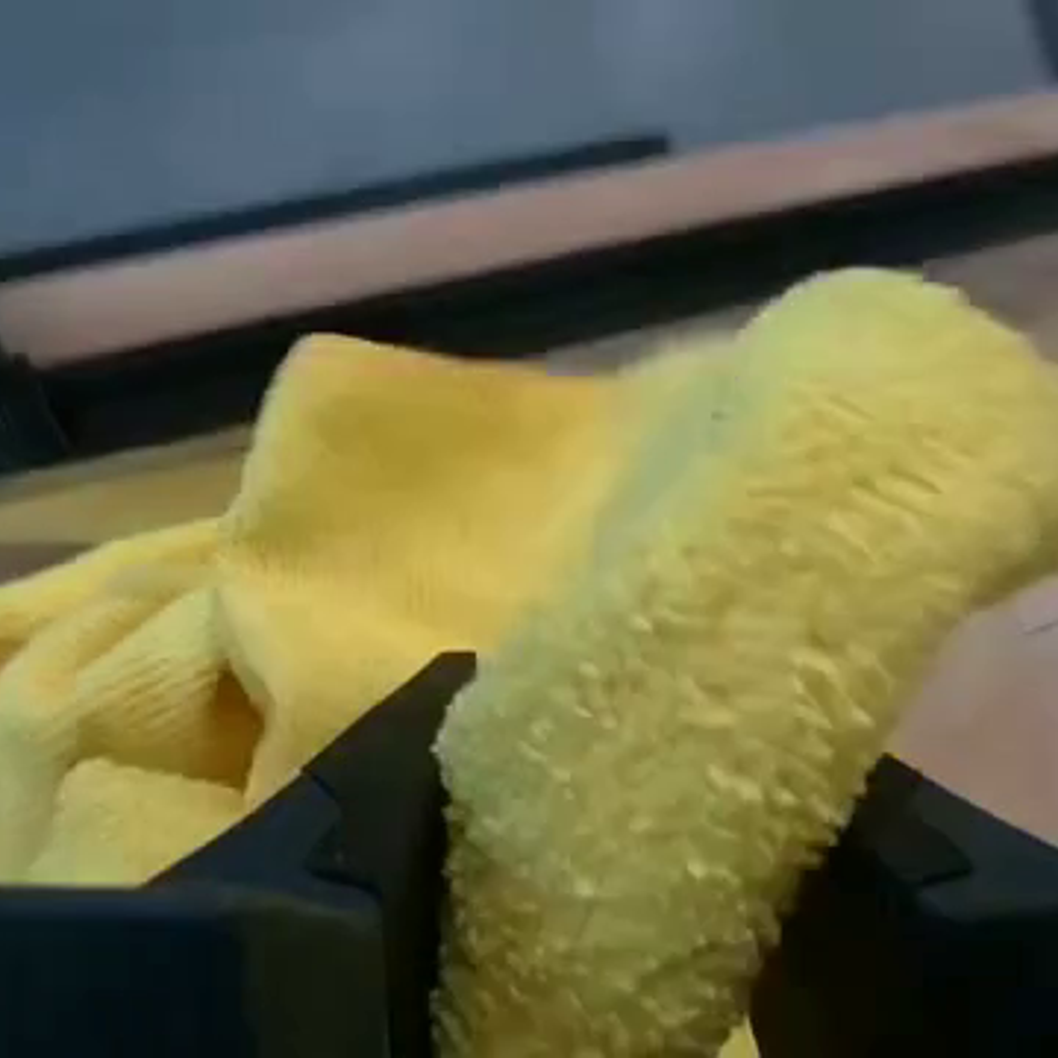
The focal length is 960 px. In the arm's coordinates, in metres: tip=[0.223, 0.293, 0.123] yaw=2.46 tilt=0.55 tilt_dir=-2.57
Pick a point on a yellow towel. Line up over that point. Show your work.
Yellow towel: at (733, 589)
Spot straight below the gripper: (451, 704)
Error right in the image ≈ -0.002 m
Error up in the image ≈ 0.009 m
Image right, in the arm's axes = (cos(yaw), sin(yaw)) = (cos(2.46), sin(2.46)) = (-0.777, 0.630)
Image up, in the arm's axes = (-sin(yaw), cos(yaw)) = (-0.630, -0.777)
Move = error right × image right + error up × image up = -0.002 × (-0.777, 0.630) + 0.009 × (-0.630, -0.777) = (-0.004, -0.008) m
Target = tip + move = (0.223, 0.293) + (-0.004, -0.008) = (0.219, 0.285) m
Length of the move = √((-0.004)² + (-0.008)²) = 0.009 m
Already lined up (within 0.02 m)? 0.009 < 0.02, so yes
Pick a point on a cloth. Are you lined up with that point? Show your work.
Cloth: at (145, 709)
Spot straight below the gripper: (451, 704)
Error right in the image ≈ -0.054 m
Error up in the image ≈ 0.000 m
Image right, in the arm's axes = (cos(yaw), sin(yaw)) = (cos(2.46), sin(2.46)) = (-0.777, 0.630)
Image up, in the arm's axes = (-sin(yaw), cos(yaw)) = (-0.630, -0.777)
Move = error right × image right + error up × image up = -0.054 × (-0.777, 0.630) + 0.000 × (-0.630, -0.777) = (0.042, -0.034) m
Target = tip + move = (0.223, 0.293) + (0.042, -0.034) = (0.265, 0.259) m
Length of the move = √(0.042² + (-0.034)²) = 0.054 m
Lined up (within 0.02 m)? 0.054 ≥ 0.02, so no
